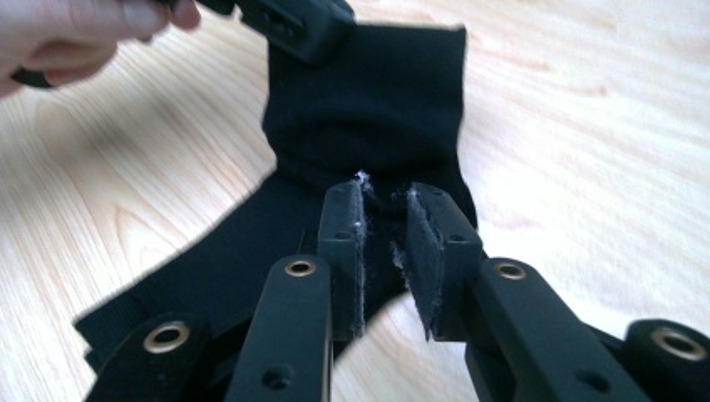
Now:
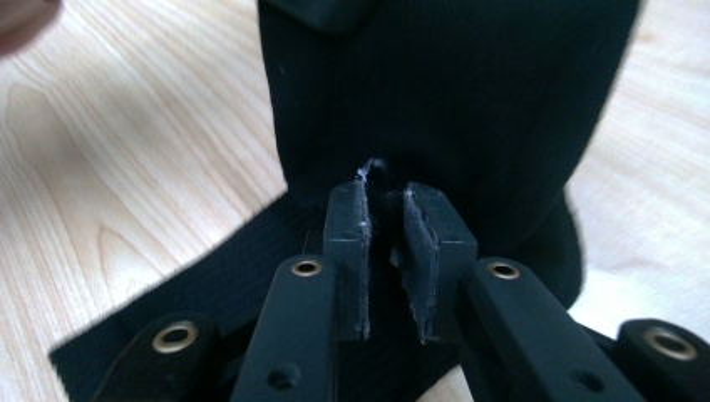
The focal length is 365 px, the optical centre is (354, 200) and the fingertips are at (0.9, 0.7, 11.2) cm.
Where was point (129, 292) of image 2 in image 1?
[142, 256]
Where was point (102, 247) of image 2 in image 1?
[119, 223]
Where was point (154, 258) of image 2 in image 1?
[163, 231]
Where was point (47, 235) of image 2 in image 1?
[72, 215]
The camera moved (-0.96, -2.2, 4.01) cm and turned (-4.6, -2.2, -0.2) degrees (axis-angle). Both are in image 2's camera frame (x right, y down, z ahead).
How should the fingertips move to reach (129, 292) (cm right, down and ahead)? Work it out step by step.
Same point in image 1: (142, 256)
Lens distortion: small
Without the rotation = (142, 256) rotated by (4.6, 2.2, 0.2) degrees = (162, 225)
Disparity in y = 225 − 292 = -67 px
Pixels from centre = 225 − 200 = 25 px
Depth = (focal length × move down − pixels from centre × move ahead) / disparity = (365 × (-2.2) − 25 × 4.01) / (-67) = (-803 − 100.25) / (-67) = -903.25 / (-67) = 13.5 cm
Right of the camera = (x − centre x) × depth / focal length = (129 − 354) × 13.5 / 365 = -8.3 cm
Down from the camera = (y − centre y) × depth / focal length = (292 − 200) × 13.5 / 365 = 3.4 cm
From the fingertips = (right, down, depth) − fingertips = (-8.3, 3.4, 13.5) − (0.9, 0.7, 11.2) = (-9.2, 2.7, 2.3) cm
Between the fingers? no
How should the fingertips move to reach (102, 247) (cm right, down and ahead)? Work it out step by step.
Same point in image 1: (119, 223)
Lens distortion: small
Without the rotation = (119, 223) rotated by (4.6, 2.2, 0.2) degrees = (139, 193)
Disparity in y = 193 − 247 = -54 px
Pixels from centre = 193 − 200 = -7 px
Depth = (focal length × move down − pixels from centre × move ahead) / disparity = (365 × (-2.2) − (-7) × 4.01) / (-54) = (-803 − (-28.07)) / (-54) = -774.93 / (-54) = 14.4 cm
Right of the camera = (x − centre x) × depth / focal length = (102 − 354) × 14.4 / 365 = -9.9 cm
Down from the camera = (y − centre y) × depth / focal length = (247 − 200) × 14.4 / 365 = 1.9 cm
From the fingertips = (right, down, depth) − fingertips = (-9.9, 1.9, 14.4) − (0.9, 0.7, 11.2) = (-10.8, 1.2, 3.2) cm
Between the fingers? no
